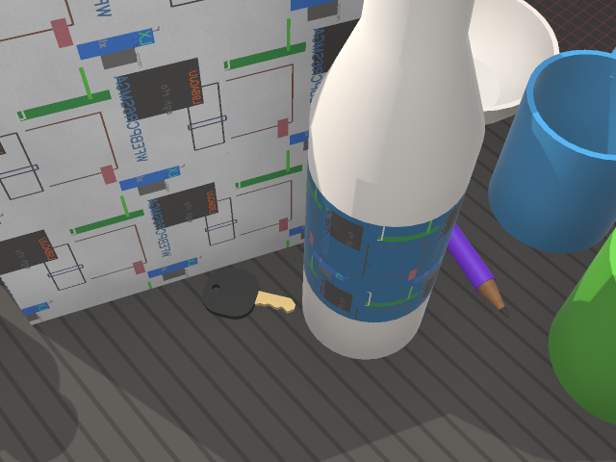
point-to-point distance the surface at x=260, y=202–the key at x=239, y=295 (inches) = 2.0
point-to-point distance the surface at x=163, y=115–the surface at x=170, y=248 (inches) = 3.5
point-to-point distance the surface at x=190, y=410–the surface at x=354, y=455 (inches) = 3.0
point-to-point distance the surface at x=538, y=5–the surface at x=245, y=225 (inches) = 60.2
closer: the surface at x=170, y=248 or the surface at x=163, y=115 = surface at x=163, y=115
